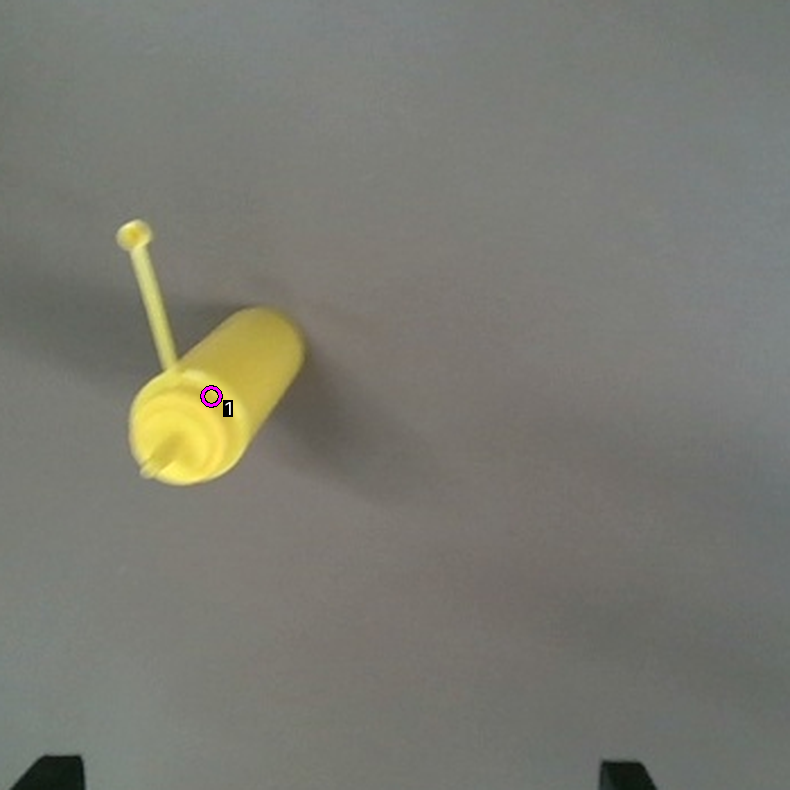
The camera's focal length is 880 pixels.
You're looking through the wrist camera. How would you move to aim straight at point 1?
Left by 2.6 inches, up by 2.5 inches.
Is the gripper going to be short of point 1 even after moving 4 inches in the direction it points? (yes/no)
Yes.
